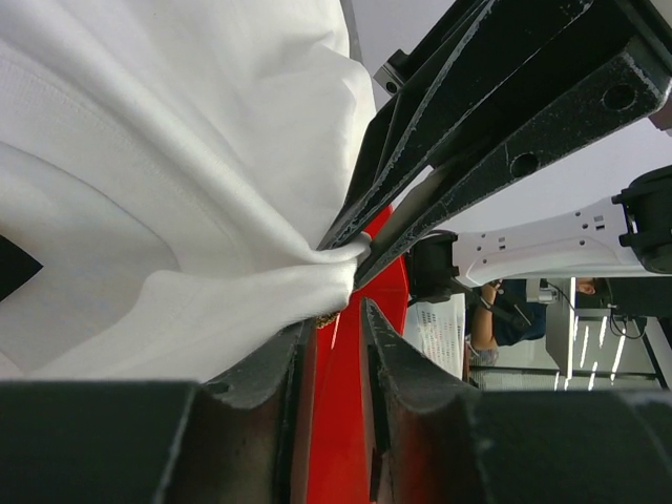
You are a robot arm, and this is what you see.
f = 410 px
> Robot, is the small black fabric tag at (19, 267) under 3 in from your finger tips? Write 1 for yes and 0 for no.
0
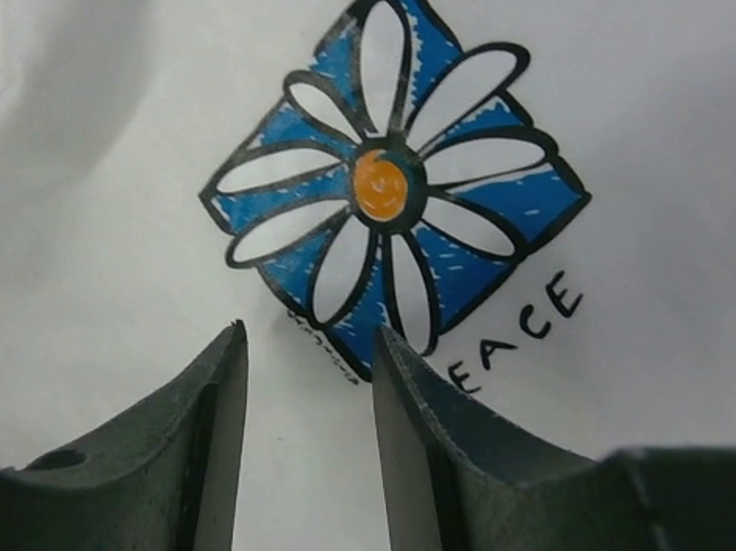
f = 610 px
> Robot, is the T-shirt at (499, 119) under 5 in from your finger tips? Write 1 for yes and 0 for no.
1
